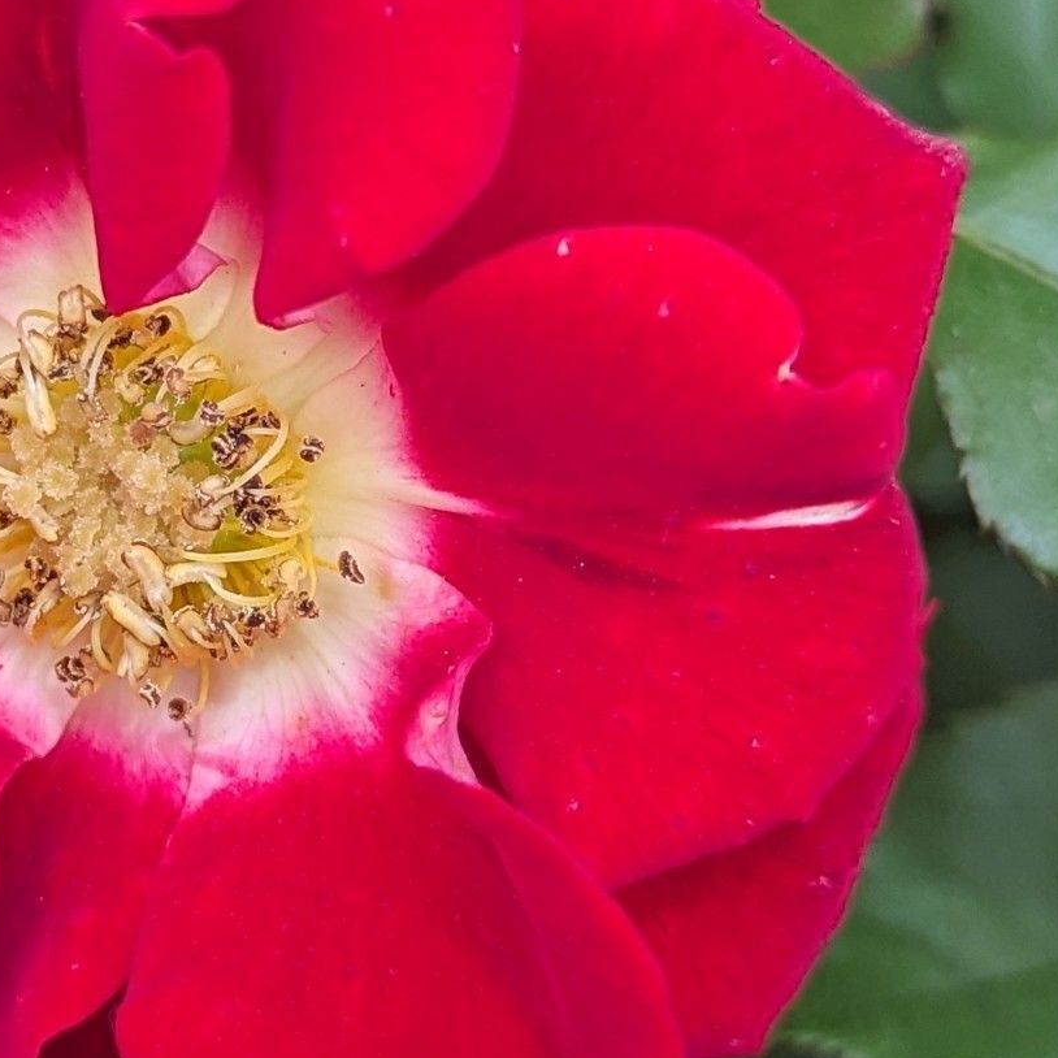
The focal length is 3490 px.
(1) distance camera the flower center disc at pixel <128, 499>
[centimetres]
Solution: ~18.2 cm.
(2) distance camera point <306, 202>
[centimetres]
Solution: ~15.8 cm.
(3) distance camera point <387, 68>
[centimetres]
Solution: ~15.3 cm.
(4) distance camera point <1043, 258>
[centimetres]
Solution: ~18.8 cm.
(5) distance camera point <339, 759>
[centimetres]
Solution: ~17.6 cm.
